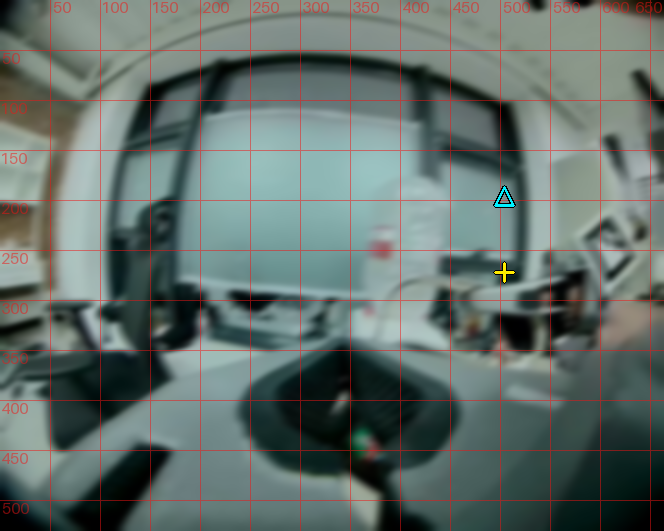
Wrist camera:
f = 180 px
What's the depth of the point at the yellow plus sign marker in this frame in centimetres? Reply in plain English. From the lens, the point at the yellow plus sign marker is about 101.0 cm away.
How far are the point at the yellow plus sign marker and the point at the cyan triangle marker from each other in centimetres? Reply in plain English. Straight-line distance, the point at the yellow plus sign marker to the point at the cyan triangle marker: 58.1 cm.
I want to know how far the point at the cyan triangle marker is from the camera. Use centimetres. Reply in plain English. Along the camera's viewing axis, the point at the cyan triangle marker is 98.0 cm out.
